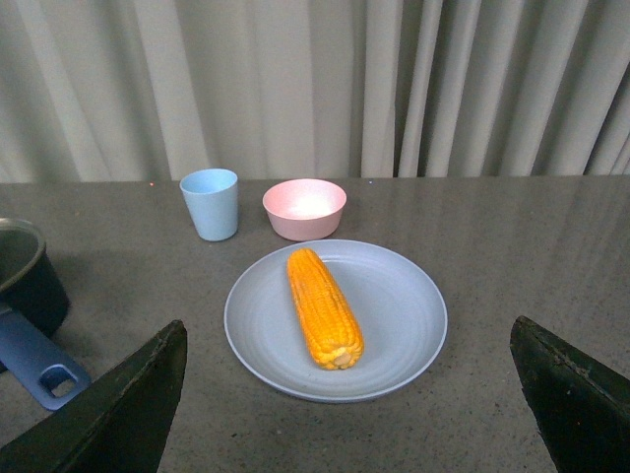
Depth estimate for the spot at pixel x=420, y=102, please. Roughly 65.0 cm
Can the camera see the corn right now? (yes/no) Yes
